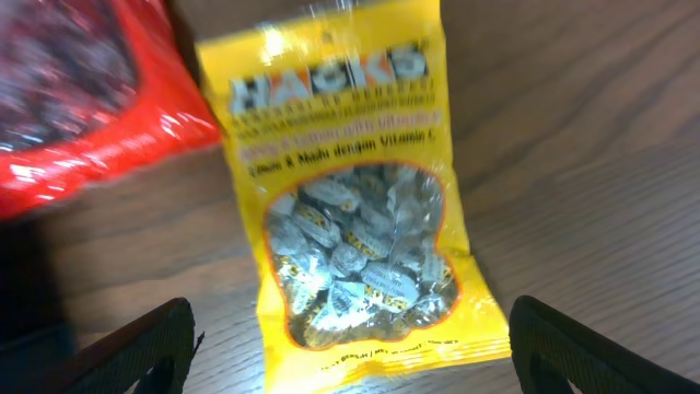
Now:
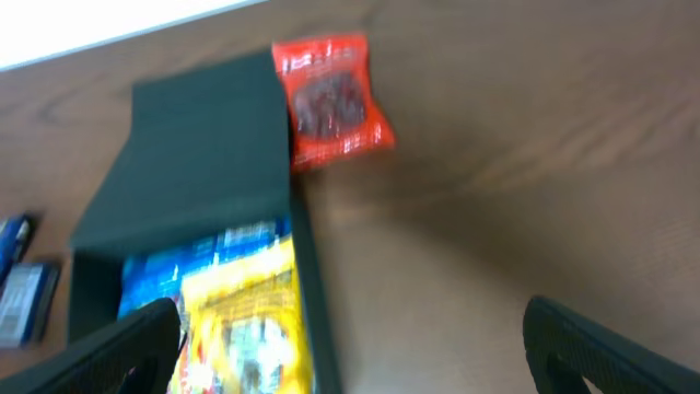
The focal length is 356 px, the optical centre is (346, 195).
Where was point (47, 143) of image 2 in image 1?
out of view
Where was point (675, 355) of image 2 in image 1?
out of view
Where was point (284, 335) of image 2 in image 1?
out of view
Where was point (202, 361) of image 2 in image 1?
out of view
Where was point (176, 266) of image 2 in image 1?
out of view
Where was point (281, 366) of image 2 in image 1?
out of view
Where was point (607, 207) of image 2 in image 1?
[649, 240]
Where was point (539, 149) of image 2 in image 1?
[532, 123]
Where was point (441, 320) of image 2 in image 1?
out of view
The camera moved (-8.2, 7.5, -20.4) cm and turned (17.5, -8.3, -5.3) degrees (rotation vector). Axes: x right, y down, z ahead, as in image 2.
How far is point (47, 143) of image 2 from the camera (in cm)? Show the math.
Same point in image 1: out of view, so can't triangulate
Estimated depth ≈ 44.9 cm
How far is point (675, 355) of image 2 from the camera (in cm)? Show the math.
Same point in image 1: out of view, so can't triangulate
Estimated depth ≈ 29.4 cm
